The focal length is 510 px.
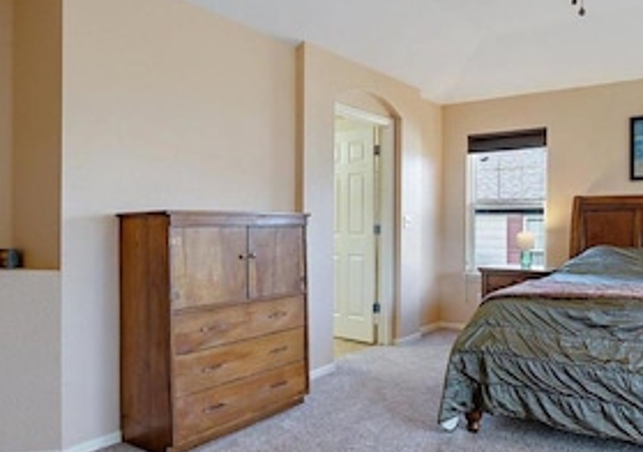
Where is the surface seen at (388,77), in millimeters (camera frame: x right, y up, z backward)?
(715, 1396, -4894)

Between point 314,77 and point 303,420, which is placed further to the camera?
point 314,77

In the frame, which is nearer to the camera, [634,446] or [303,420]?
[634,446]

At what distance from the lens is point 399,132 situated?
507cm

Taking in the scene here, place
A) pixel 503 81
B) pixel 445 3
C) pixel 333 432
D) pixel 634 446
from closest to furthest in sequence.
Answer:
pixel 634 446 < pixel 333 432 < pixel 445 3 < pixel 503 81

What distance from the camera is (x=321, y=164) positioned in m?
4.33

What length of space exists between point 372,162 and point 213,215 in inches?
96.9

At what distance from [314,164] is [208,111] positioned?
897 millimetres

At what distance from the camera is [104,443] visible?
10.2 ft

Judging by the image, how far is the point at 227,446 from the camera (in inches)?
116

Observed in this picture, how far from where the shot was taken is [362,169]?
17.3 feet

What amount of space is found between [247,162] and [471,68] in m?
2.46

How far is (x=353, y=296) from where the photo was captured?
542 cm

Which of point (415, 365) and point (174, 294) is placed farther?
point (415, 365)

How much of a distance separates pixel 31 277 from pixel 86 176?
59cm

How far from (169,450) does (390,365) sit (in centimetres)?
201

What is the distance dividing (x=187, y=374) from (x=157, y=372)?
155 millimetres

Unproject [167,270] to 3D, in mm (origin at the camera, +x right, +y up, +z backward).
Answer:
(-727, -244, -2925)

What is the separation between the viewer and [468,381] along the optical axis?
271 cm

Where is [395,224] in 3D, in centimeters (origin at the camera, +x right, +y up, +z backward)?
(81, 0, -506)

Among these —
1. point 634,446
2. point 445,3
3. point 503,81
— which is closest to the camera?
point 634,446

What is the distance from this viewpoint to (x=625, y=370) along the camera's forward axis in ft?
7.11

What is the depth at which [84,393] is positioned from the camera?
3102 millimetres
